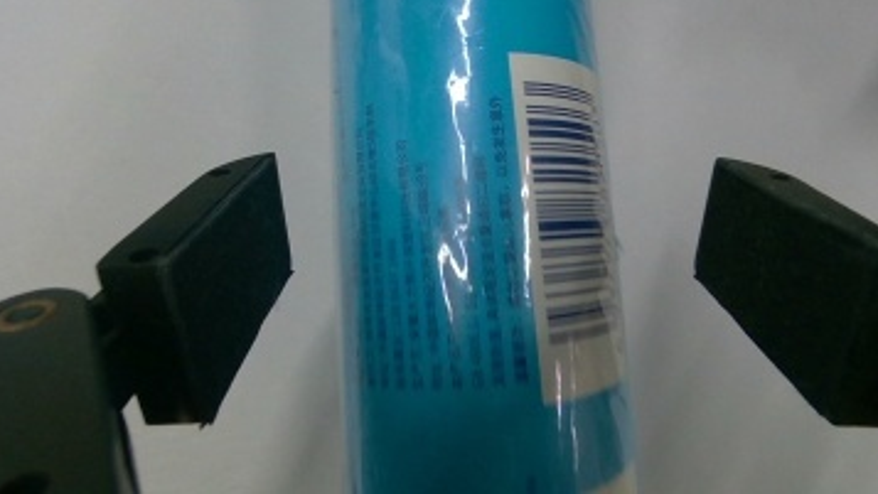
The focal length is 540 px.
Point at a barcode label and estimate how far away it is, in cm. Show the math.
Pixel: (554, 82)
Endpoints: (552, 58), (585, 393)
Apparent span = sqrt((585 - 552)^2 + (393 - 58)^2) = 337 px
Real span: about 5.9 cm
Depth = focal length * real span / apparent span = 540 * 5.9 / 337 = 9.5 cm
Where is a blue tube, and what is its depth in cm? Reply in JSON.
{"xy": [488, 401], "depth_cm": 8.7}
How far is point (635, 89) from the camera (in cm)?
15.6
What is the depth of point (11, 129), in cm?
15.3
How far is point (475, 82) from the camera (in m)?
0.093
